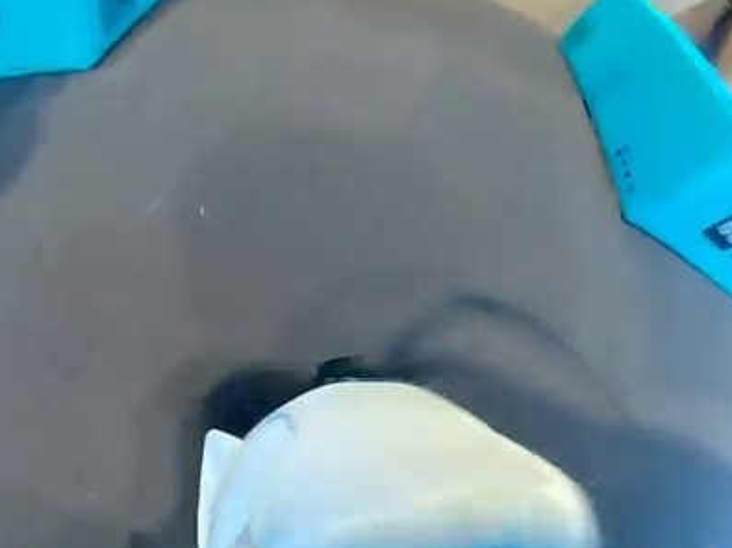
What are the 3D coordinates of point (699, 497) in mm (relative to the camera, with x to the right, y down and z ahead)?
(290, 173, 200)

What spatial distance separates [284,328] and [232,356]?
24 mm

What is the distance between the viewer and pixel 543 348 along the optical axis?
0.636 feet

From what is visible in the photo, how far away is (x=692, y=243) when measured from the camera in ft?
0.908

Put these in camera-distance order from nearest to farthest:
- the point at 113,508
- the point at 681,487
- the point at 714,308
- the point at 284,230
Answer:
the point at 113,508 < the point at 284,230 < the point at 681,487 < the point at 714,308

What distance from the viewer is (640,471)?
18.6 centimetres

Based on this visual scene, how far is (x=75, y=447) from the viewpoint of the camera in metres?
0.110

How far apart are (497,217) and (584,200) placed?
102 mm

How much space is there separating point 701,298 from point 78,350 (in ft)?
1.616

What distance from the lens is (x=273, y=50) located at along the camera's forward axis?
0.742 feet

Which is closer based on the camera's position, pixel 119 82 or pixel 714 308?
pixel 119 82

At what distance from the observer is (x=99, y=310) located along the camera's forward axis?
0.135 m

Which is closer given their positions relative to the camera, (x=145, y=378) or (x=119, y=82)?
(x=145, y=378)

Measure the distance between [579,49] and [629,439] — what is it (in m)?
0.419

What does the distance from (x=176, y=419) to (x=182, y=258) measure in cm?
6.7

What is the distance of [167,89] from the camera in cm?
19.0

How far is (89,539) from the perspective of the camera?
0.315 ft

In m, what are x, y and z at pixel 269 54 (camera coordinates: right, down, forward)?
(-0.063, -0.148, 0.223)

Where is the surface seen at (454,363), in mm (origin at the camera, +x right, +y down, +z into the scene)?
(41, 41, 173)

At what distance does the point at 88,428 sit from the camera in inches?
4.52

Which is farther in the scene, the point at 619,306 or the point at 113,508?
the point at 619,306

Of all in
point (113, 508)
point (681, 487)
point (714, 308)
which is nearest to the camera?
point (113, 508)

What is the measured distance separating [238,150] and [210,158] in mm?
15
